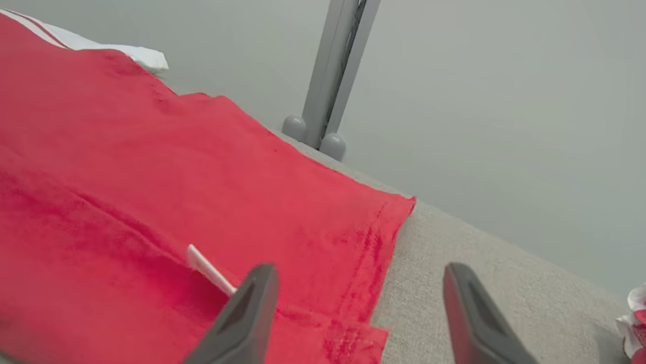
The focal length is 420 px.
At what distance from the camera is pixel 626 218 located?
545 millimetres

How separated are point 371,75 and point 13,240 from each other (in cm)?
53.4

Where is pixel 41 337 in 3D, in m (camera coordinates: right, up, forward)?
(-0.094, -0.052, 0.139)

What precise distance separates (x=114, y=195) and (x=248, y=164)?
0.274 ft

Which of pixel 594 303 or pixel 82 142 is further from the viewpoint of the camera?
pixel 594 303

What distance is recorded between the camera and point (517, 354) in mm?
70

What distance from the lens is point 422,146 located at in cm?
63.7

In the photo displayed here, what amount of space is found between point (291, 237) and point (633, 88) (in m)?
0.500

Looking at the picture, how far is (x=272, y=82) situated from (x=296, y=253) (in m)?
0.519

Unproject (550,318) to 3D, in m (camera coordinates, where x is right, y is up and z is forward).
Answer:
(0.141, -0.085, 0.245)

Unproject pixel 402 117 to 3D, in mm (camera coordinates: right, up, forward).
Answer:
(117, 95, 635)

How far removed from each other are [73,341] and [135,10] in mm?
722

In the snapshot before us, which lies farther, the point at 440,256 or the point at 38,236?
the point at 440,256

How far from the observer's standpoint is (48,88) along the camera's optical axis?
0.897 ft

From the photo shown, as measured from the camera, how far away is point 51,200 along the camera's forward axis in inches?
7.23

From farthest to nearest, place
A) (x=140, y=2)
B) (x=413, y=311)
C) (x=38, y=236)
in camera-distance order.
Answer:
(x=140, y=2)
(x=413, y=311)
(x=38, y=236)

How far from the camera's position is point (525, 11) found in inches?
20.64

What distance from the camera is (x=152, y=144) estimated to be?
0.254 metres

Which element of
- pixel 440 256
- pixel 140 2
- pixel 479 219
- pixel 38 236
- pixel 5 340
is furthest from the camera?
pixel 140 2

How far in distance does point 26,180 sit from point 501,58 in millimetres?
535

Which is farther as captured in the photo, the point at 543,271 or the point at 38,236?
the point at 543,271

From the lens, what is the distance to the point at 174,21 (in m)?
0.721

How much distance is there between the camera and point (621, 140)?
20.48 inches
